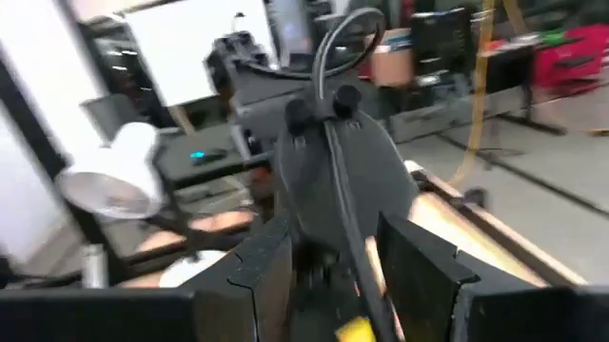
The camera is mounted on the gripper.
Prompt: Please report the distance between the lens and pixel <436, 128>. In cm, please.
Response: 330.3

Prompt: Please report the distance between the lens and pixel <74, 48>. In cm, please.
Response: 297.1

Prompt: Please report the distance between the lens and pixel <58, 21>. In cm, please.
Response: 283.7

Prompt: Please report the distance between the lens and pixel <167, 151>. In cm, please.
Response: 130.3

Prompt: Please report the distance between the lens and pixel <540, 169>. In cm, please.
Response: 220.3

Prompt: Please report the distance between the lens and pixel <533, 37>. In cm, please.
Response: 241.9

